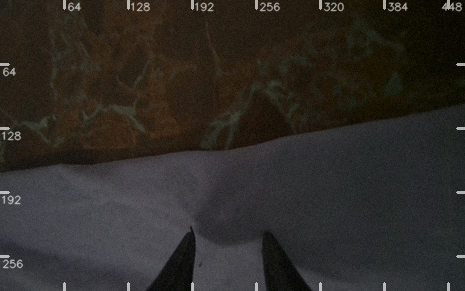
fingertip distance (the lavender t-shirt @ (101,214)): 10 centimetres
